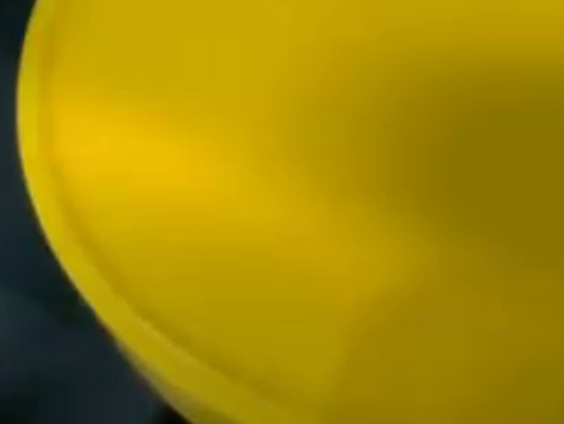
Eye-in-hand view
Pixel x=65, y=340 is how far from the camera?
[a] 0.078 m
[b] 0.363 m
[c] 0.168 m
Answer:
[b]
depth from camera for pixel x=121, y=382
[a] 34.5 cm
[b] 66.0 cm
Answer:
[a]
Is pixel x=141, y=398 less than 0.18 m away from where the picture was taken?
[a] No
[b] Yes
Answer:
[a]
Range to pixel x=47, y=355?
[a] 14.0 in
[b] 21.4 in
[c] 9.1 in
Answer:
[a]
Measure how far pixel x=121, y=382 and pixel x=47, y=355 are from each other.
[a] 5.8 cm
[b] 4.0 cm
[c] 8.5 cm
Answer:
[b]
